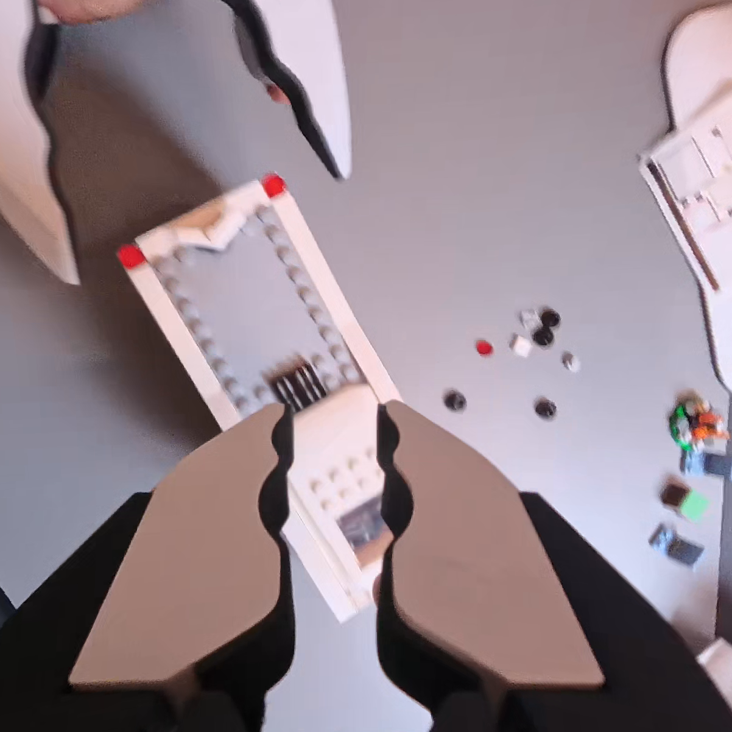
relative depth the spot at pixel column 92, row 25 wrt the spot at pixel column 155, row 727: 18.9 cm
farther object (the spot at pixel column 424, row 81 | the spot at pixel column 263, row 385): the spot at pixel column 424, row 81
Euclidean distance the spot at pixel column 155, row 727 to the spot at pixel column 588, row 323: 30.3 cm
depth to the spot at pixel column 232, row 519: 8.3 cm
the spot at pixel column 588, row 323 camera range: 30.4 cm
